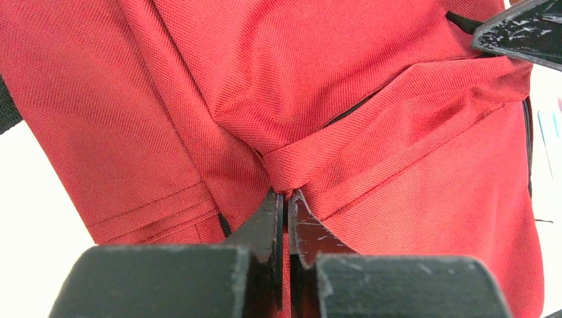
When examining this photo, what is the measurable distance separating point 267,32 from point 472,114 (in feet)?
0.514

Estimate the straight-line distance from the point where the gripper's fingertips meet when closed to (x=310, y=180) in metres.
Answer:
0.016

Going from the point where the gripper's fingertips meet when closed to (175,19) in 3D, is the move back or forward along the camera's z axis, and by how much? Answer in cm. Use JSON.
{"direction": "back", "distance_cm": 2.1}

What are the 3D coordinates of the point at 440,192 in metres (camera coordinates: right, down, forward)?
(0.104, 0.023, 0.192)

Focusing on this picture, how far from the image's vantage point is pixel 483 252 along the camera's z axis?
0.211m

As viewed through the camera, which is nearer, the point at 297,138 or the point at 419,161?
the point at 297,138

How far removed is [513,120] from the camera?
223 millimetres

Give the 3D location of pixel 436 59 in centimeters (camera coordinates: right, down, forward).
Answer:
(10.0, -6.6, 18.9)

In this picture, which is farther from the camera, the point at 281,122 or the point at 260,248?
the point at 281,122

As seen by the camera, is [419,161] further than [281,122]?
Yes

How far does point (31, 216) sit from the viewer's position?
0.505 feet

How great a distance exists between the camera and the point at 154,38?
130 mm

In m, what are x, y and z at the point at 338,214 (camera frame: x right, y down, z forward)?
(0.028, 0.030, 0.155)

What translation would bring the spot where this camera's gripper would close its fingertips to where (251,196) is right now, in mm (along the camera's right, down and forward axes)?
(-18, 0, 1)

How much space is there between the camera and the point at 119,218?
0.142 meters

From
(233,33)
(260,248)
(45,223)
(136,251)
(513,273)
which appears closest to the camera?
(136,251)

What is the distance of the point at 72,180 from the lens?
0.138 meters

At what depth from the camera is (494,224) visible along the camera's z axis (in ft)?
0.723

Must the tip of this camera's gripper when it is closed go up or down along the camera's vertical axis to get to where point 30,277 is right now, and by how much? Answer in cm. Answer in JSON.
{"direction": "down", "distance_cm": 4.5}

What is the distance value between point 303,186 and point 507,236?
197mm

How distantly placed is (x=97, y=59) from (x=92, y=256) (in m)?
0.131

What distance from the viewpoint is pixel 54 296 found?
15.6 centimetres

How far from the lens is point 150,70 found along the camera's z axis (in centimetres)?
13.4

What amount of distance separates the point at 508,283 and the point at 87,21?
0.324 metres

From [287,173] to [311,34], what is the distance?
0.080m

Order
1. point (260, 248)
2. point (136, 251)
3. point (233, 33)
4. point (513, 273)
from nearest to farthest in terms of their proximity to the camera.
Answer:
point (136, 251) → point (260, 248) → point (233, 33) → point (513, 273)

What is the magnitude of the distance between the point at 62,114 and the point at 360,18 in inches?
6.54
